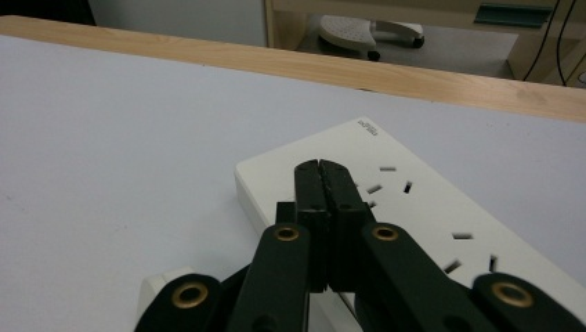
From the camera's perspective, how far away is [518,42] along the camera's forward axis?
1.534 m

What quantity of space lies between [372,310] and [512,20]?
1.367 m

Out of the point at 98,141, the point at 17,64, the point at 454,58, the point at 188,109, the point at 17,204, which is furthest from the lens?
the point at 454,58

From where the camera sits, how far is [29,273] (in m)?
0.136

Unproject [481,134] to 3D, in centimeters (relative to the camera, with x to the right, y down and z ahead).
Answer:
(13.0, -2.1, 20.4)

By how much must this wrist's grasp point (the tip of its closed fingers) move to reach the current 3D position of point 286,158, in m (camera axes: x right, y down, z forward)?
(-0.012, -0.010, 0.042)

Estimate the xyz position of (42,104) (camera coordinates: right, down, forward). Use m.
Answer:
(-0.198, -0.049, 0.236)

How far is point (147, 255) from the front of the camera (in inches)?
5.59

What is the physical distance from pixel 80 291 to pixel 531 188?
235mm

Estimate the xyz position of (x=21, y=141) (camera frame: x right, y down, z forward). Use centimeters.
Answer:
(-18.5, -1.6, 20.3)

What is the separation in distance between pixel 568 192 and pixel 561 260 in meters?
0.050

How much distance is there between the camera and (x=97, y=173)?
0.181m

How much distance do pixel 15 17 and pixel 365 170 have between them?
55.9cm

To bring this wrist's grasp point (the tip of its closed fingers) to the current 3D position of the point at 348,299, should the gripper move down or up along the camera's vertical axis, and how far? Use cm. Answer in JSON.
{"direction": "down", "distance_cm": 3.3}

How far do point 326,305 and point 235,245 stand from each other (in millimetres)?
68

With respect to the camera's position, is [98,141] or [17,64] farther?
[17,64]

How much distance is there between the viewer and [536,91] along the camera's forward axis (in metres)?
0.282

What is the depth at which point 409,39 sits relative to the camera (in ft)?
5.944

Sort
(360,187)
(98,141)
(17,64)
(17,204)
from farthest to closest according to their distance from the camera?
(17,64) > (98,141) > (17,204) > (360,187)

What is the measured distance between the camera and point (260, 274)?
0.054m

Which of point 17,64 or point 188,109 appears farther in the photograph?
point 17,64

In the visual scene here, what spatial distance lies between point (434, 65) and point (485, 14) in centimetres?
50.9

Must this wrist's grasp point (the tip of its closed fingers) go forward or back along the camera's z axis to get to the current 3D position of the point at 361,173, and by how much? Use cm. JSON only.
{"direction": "forward", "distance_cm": 3.3}

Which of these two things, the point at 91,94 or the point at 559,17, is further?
the point at 559,17

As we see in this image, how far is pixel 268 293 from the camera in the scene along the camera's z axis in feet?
0.163

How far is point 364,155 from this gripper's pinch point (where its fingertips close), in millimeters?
52

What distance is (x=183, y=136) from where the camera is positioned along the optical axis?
0.206 meters
